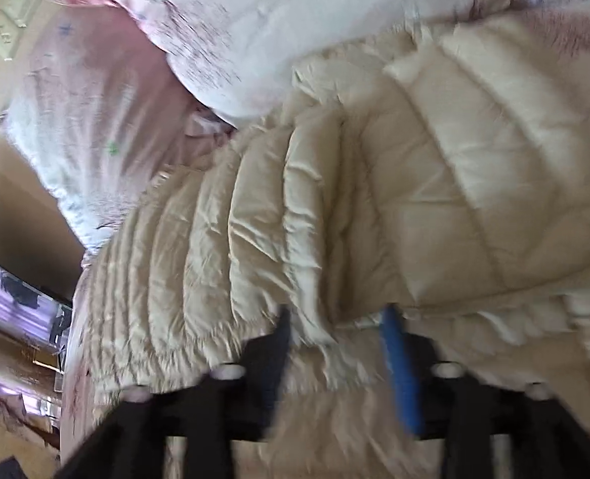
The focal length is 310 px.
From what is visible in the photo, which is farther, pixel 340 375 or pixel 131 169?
pixel 131 169

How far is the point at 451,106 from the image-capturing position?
0.149 m

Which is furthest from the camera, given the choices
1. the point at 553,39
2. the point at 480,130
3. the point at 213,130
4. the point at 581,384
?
the point at 213,130

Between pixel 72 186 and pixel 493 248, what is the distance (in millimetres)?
563

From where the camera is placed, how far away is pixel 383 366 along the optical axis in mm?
122

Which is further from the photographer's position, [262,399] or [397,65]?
[397,65]

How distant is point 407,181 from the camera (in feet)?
0.476

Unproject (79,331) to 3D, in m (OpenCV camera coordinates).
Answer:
(-0.418, 0.170, 0.472)

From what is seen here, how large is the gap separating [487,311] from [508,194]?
48 mm

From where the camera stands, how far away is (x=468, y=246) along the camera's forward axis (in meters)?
0.109

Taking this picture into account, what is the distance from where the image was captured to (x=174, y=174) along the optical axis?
344mm

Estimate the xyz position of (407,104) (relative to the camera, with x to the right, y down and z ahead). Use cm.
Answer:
(6.9, -8.6, 17.5)

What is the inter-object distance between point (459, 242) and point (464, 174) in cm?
3.5

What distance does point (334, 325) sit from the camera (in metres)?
0.135

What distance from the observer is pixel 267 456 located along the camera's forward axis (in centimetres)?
12.5

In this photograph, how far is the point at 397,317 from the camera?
103 millimetres

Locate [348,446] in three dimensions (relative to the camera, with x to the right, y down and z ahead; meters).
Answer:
(0.020, 0.088, 0.110)

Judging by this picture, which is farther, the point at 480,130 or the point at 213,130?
the point at 213,130

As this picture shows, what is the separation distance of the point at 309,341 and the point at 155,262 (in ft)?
0.539

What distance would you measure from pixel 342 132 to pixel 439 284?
120 mm

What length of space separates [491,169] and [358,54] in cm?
16.3

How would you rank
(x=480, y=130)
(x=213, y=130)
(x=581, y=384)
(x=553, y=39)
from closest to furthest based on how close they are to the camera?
(x=581, y=384), (x=480, y=130), (x=553, y=39), (x=213, y=130)

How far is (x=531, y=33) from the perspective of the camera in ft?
0.578
